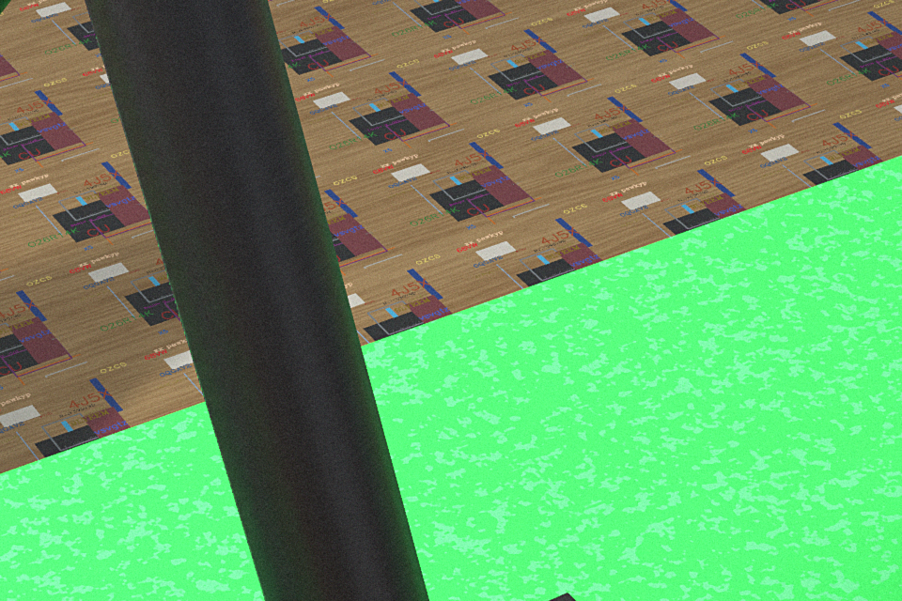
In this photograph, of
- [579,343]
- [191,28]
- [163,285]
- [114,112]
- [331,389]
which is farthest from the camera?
[114,112]

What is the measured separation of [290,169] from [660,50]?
2456 mm

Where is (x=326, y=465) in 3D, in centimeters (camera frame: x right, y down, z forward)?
(-4.3, 5.7, 107.4)

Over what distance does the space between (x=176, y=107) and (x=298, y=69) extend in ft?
8.024

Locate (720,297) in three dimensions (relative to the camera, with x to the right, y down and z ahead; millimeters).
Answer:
(155, -2, 1782)

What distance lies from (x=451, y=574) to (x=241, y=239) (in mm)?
580

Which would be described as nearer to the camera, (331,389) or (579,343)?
(331,389)

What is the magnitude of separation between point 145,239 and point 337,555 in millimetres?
2104

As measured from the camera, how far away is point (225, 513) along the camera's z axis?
1629 millimetres

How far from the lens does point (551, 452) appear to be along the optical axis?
65.59 inches

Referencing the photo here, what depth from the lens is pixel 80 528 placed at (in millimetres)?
1622

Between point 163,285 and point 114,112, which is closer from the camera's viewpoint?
point 163,285

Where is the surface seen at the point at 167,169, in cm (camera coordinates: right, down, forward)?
(-9.3, -4.3, 102.2)

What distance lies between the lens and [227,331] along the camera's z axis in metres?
1.048

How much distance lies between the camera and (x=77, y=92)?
341.5 centimetres

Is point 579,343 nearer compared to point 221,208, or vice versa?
point 221,208

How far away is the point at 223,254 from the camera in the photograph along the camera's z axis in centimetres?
103.3

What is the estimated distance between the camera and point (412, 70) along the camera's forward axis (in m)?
3.436

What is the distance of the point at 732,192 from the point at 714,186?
2.2 centimetres

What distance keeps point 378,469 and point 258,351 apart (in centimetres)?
7.0

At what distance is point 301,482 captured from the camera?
3.526 feet

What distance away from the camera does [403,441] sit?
1677 millimetres

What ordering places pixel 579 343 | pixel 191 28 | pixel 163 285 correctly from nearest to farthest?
pixel 191 28 < pixel 579 343 < pixel 163 285
